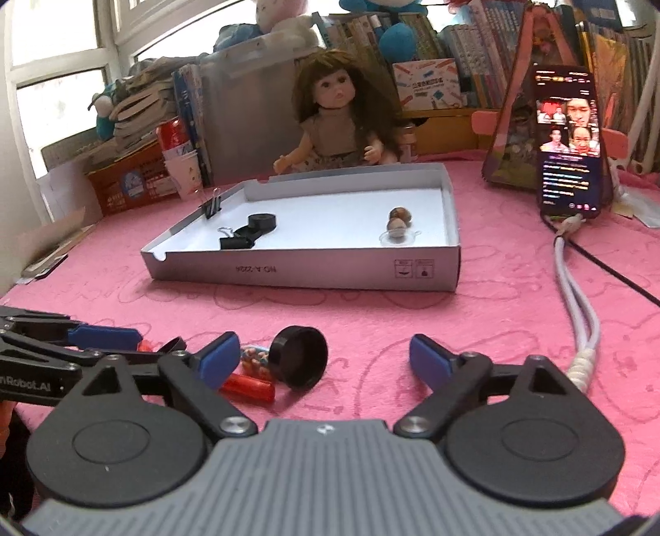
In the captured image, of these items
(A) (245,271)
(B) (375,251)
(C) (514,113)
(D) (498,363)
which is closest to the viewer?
(D) (498,363)

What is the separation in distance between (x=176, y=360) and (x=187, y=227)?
0.307 meters

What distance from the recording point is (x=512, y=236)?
24.7 centimetres

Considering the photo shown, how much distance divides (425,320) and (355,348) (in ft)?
0.155

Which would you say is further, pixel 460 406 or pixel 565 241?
pixel 565 241

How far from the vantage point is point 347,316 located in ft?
0.663

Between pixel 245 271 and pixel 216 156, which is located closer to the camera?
pixel 245 271

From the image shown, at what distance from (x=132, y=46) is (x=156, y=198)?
62.4 centimetres

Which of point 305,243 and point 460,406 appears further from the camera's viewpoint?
point 305,243

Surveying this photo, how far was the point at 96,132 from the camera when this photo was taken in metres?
0.702

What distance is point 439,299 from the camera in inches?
7.77

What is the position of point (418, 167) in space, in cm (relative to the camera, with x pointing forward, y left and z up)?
(37.5, -12.0, 12.4)

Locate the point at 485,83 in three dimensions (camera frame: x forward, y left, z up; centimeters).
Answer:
(44.0, -29.2, 32.9)

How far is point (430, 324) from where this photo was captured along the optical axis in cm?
18.0

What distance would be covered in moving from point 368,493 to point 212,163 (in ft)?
2.287

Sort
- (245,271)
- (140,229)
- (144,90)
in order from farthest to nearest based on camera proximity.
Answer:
1. (144,90)
2. (140,229)
3. (245,271)

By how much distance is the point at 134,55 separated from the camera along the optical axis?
0.722 m

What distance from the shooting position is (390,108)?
0.458 m

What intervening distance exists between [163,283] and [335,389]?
0.738ft

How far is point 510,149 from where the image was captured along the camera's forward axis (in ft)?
1.046

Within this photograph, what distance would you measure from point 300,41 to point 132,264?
20.37 inches

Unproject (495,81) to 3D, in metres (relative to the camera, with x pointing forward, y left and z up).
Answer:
(0.434, -0.315, 0.338)

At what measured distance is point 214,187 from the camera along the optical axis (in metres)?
0.633
